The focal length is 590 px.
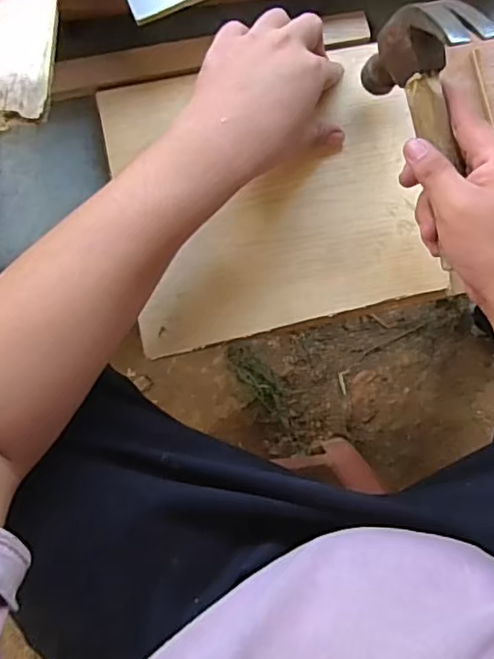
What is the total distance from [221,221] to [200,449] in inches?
7.05

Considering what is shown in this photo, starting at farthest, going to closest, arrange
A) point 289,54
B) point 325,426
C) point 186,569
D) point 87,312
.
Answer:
point 325,426 → point 186,569 → point 289,54 → point 87,312

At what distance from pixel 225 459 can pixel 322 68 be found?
11.69 inches

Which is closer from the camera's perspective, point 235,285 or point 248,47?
point 248,47

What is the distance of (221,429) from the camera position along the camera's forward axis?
3.482 feet

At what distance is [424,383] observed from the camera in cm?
108.1

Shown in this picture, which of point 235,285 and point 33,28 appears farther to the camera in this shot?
point 235,285

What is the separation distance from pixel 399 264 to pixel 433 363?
648 millimetres

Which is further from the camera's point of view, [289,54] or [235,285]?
[235,285]

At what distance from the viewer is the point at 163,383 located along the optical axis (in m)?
1.03

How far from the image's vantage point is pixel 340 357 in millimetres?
1082

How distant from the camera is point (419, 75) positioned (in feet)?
1.29

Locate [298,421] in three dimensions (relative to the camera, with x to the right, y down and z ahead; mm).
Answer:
(94, 165, 1087)

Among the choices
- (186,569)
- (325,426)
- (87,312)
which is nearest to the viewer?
(87,312)

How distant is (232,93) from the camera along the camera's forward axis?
38.0cm

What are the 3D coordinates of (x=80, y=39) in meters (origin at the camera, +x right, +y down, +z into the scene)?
(-0.140, -0.242, 0.477)

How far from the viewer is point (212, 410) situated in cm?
104.6

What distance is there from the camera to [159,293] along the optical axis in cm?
47.6

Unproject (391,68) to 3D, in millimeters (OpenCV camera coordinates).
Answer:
(107, -193, 415)

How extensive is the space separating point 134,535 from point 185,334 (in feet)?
0.49

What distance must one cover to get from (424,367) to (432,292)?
632 mm

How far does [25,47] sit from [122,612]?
37.8 cm

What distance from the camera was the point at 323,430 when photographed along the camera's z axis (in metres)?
1.09
